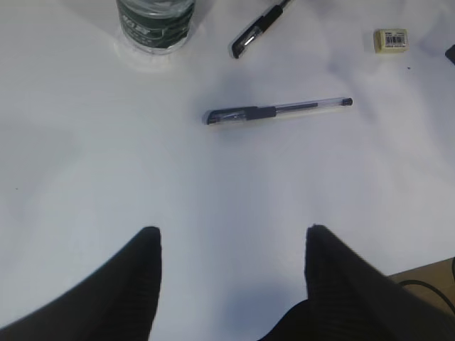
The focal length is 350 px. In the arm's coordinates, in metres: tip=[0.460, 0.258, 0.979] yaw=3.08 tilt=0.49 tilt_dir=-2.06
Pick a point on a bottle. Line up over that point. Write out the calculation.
Bottle: pixel (155, 25)
Where the gripper would land: (182, 208)
Error right in the picture ≈ -0.028 m
Error up in the picture ≈ 0.137 m
Picture right, in the arm's axes = (cos(yaw), sin(yaw)) = (cos(3.08), sin(3.08)) = (-0.998, 0.062)
Picture up, in the arm's axes = (-sin(yaw), cos(yaw)) = (-0.062, -0.998)
Move = error right × picture right + error up × picture up = -0.028 × (-0.998, 0.062) + 0.137 × (-0.062, -0.998) = (0.019, -0.138) m
Target = tip + move = (0.460, 0.258) + (0.019, -0.138) = (0.479, 0.120) m
Length of the move = √(0.019² + (-0.138)²) = 0.139 m
Lined up already (within 0.02 m)? 0.139 ≥ 0.02, so no
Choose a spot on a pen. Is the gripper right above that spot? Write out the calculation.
Pen: pixel (247, 113)
Where the gripper would land: (182, 208)
Error right in the picture ≈ 0.059 m
Error up in the picture ≈ 0.090 m
Picture right, in the arm's axes = (cos(yaw), sin(yaw)) = (cos(3.08), sin(3.08)) = (-0.998, 0.062)
Picture up, in the arm's axes = (-sin(yaw), cos(yaw)) = (-0.062, -0.998)
Move = error right × picture right + error up × picture up = 0.059 × (-0.998, 0.062) + 0.090 × (-0.062, -0.998) = (-0.064, -0.086) m
Target = tip + move = (0.460, 0.258) + (-0.064, -0.086) = (0.396, 0.172) m
Length of the move = √((-0.064)² + (-0.086)²) = 0.107 m
Lined up (within 0.02 m)? 0.107 ≥ 0.02, so no
